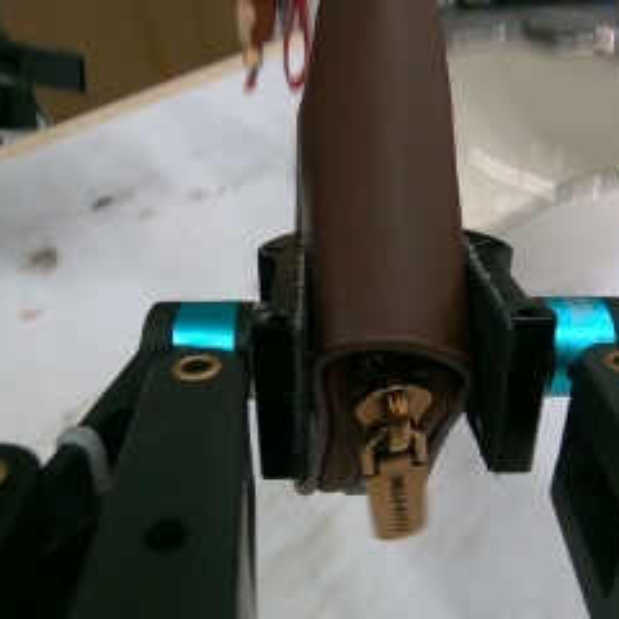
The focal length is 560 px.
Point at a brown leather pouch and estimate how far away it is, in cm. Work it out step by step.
Location: (377, 215)
Edges: (305, 246), (463, 245)
Size in pixels = sqrt((463 - 305)^2 + (246 - 245)^2) = 158 px
True size: about 2.9 cm
Distance = focal length * true size / size in pixels = 560 * 2.9 / 158 = 10.3 cm
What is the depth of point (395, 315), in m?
0.09
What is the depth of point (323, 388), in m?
0.10
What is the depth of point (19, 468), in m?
0.06
